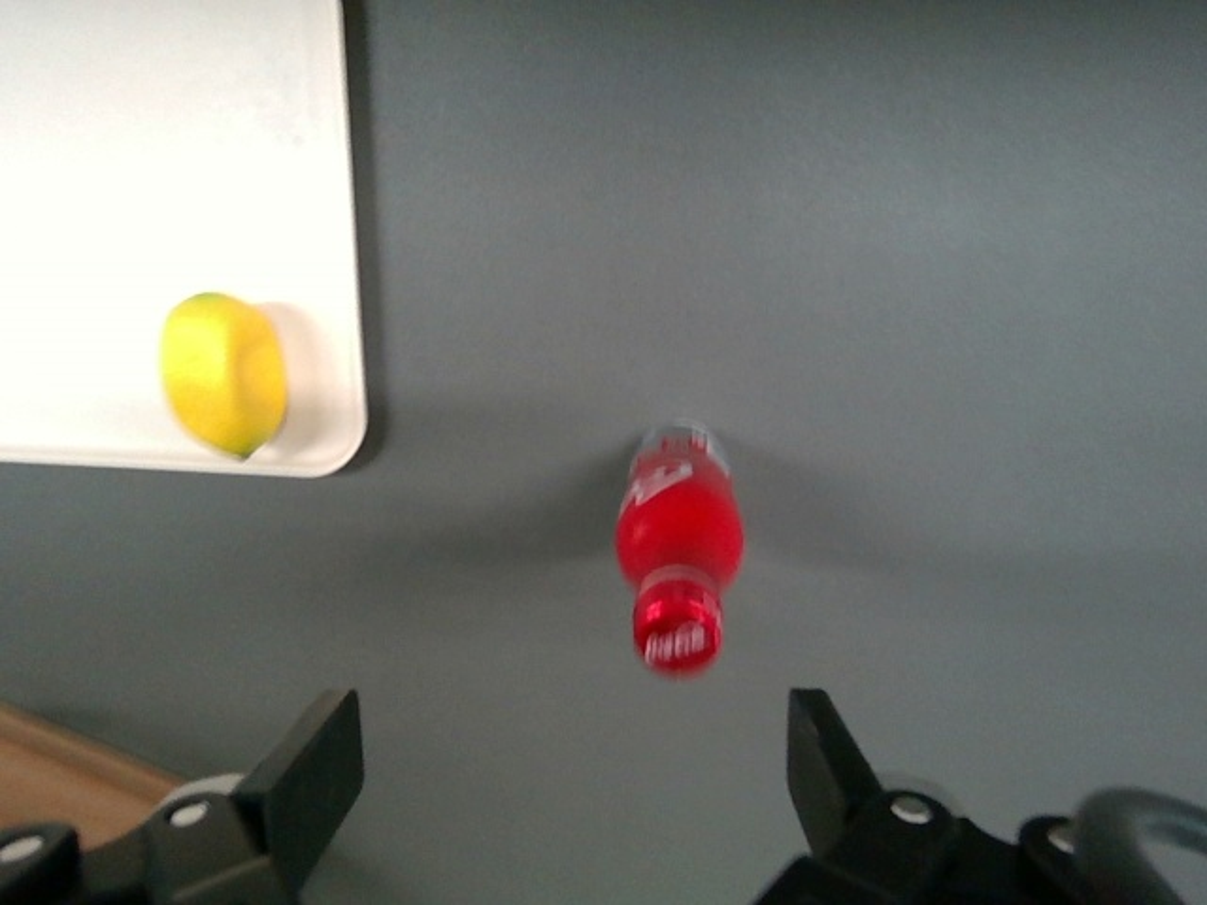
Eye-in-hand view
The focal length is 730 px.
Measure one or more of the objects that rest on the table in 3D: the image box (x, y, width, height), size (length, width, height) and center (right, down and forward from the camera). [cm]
1. red bottle: [615, 420, 128, 255], [4.5, 4.2, 17.1], [3.1, 2.2, 29.5] cm

